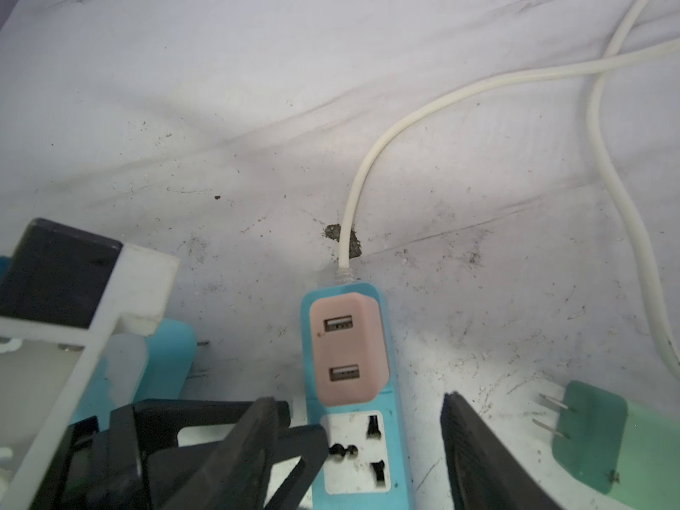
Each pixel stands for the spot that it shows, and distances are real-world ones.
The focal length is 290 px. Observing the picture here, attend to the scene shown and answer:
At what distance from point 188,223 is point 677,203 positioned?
337 millimetres

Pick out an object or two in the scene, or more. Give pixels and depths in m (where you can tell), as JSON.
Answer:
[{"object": "white cord", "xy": [363, 177]}, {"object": "blue power strip", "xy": [357, 451], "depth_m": 0.149}, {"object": "marble table", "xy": [217, 132], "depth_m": 0.259}, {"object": "pink plug", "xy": [348, 349], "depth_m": 0.145}]

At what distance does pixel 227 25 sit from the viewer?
0.286 meters

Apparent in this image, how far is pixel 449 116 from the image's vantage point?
0.206m

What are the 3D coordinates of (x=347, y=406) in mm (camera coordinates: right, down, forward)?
(5, 75, 154)

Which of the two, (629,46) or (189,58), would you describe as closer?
(629,46)

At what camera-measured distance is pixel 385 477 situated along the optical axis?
5.63 inches

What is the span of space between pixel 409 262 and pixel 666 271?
145 mm

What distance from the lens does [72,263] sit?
4.05 inches

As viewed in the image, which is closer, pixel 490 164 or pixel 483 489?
pixel 483 489

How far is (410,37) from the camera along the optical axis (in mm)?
229

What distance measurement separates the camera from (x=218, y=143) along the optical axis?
0.256 m

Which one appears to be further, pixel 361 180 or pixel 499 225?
pixel 361 180

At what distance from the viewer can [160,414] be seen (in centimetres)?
14.7

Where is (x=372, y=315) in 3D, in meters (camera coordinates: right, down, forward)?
(0.018, 0.030, 0.152)

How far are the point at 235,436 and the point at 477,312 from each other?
15.0 cm

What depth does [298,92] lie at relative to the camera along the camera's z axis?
0.246 metres

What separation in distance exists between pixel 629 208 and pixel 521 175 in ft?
0.208
